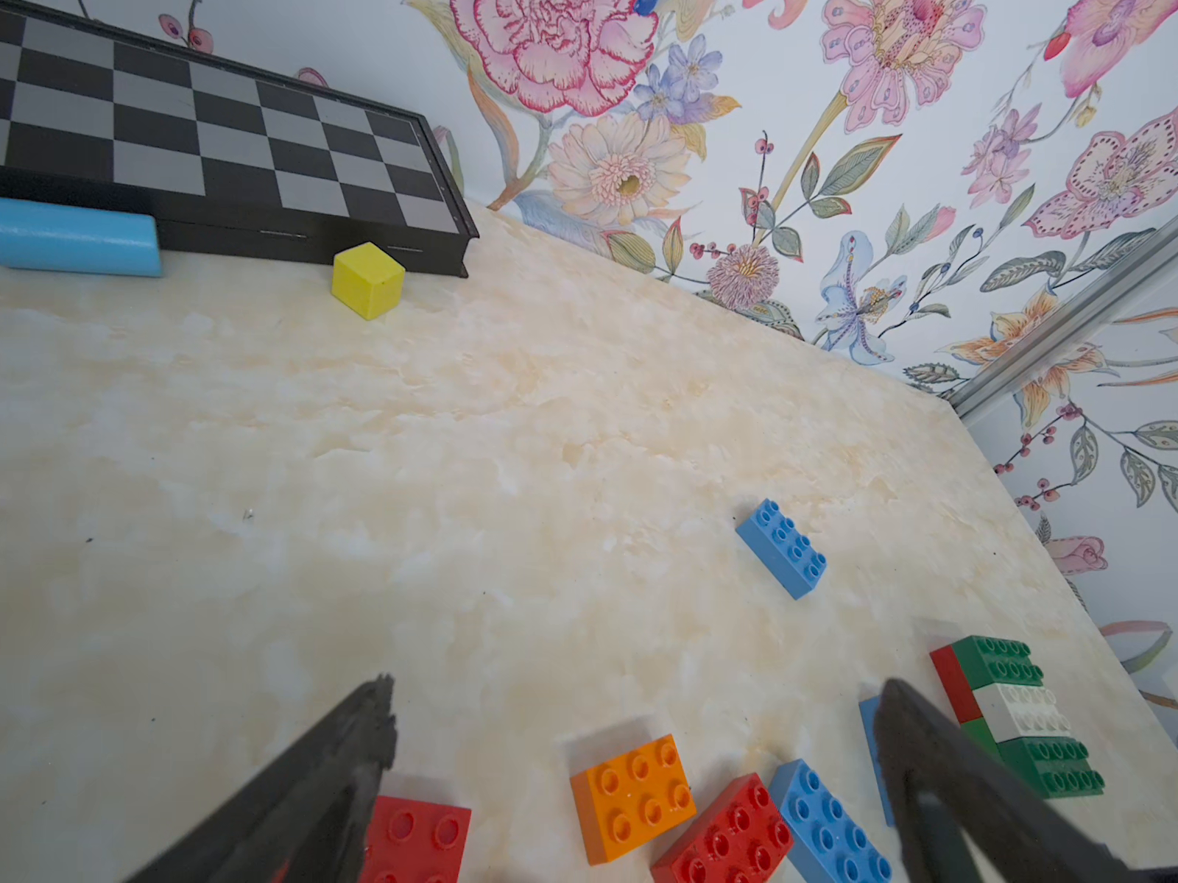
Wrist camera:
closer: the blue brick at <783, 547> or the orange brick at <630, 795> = the orange brick
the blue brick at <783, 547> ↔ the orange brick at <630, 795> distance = 0.190 meters
